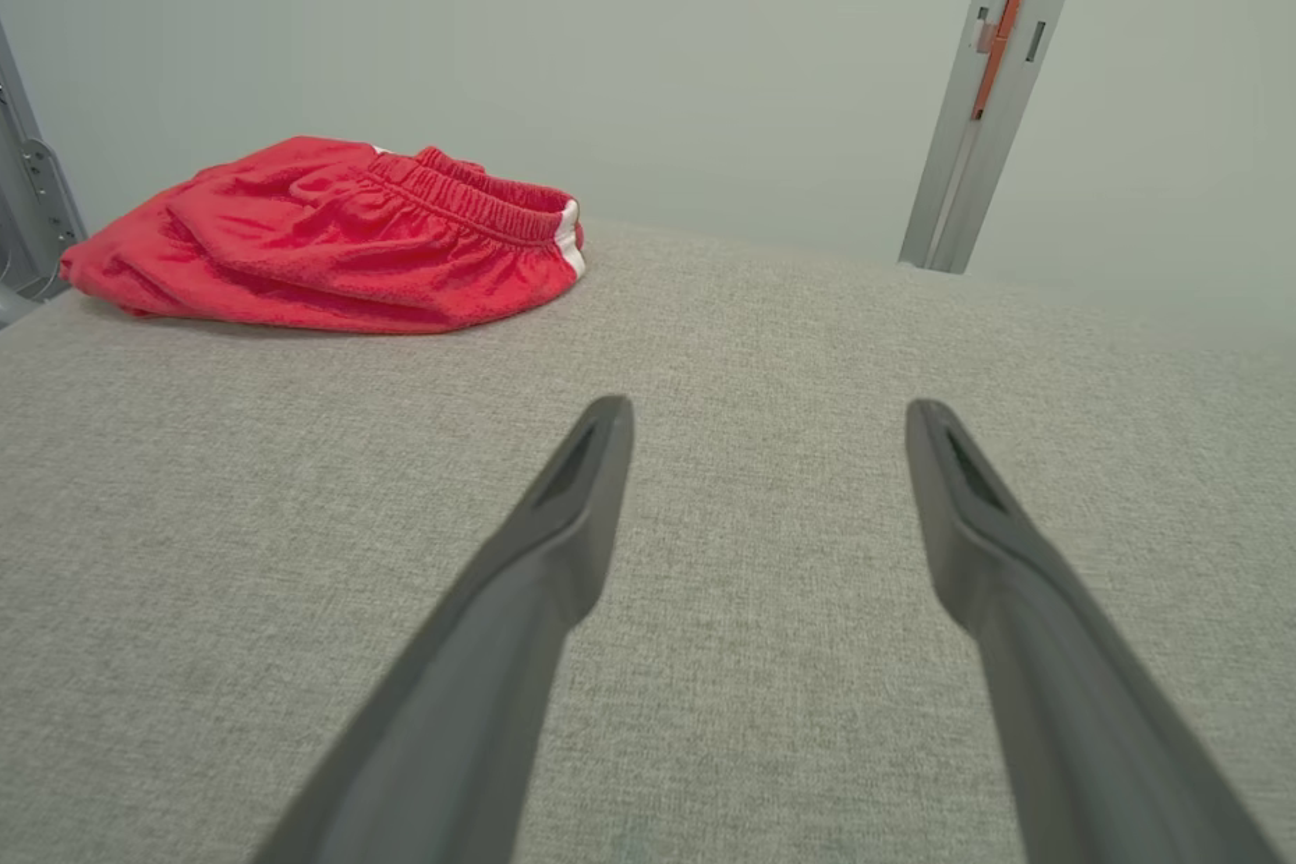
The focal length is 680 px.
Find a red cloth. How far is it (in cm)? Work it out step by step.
Pixel: (318, 236)
Opposite edges: (121, 217), (579, 254)
Size in the image = sqrt((579 - 121)^2 + (254 - 217)^2) = 459 px
Actual size ≈ 21.4 cm
Depth = focal length * actual size / size in the image = 680 * 21.4 / 459 = 31.7 cm
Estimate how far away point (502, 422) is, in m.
0.258
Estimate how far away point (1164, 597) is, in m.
0.231
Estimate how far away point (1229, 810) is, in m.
0.052
